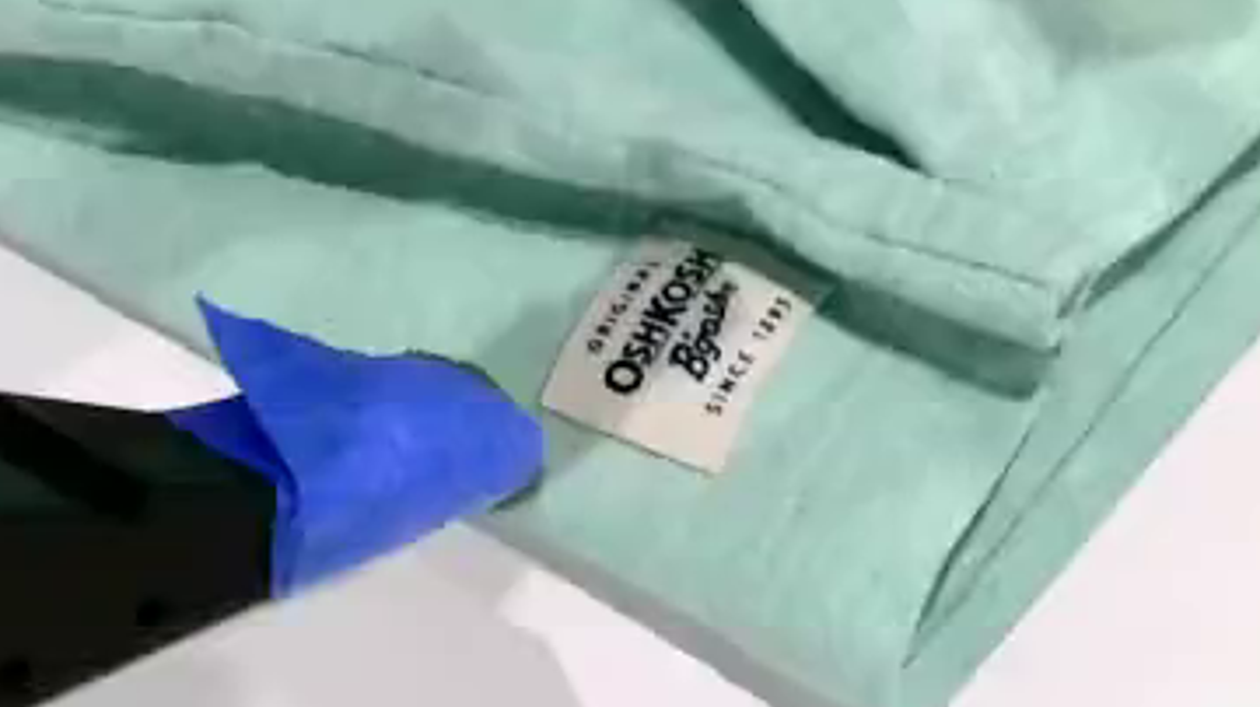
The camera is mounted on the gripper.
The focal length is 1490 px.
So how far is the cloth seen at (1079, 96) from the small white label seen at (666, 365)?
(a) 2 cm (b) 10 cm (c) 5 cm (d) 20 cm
(c) 5 cm
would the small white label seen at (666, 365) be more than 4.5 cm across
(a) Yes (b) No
(b) No
